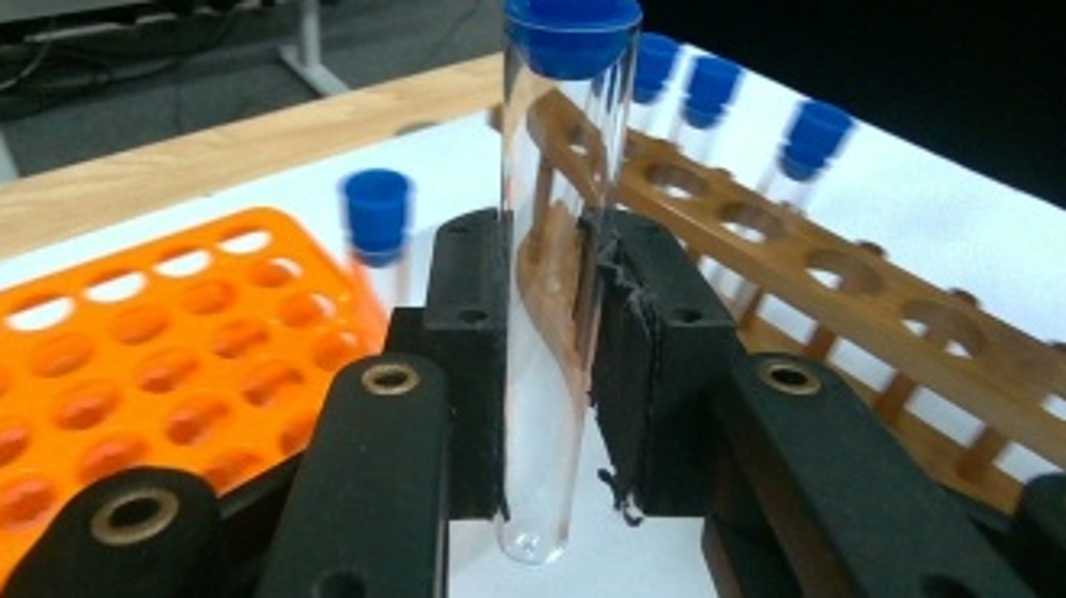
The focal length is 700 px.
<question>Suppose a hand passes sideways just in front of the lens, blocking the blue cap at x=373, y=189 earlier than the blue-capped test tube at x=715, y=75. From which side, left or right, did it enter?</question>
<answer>left</answer>
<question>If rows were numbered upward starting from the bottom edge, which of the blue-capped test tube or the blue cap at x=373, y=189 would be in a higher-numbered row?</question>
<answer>the blue-capped test tube</answer>
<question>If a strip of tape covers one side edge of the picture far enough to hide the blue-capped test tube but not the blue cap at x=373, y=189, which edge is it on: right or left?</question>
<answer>right</answer>
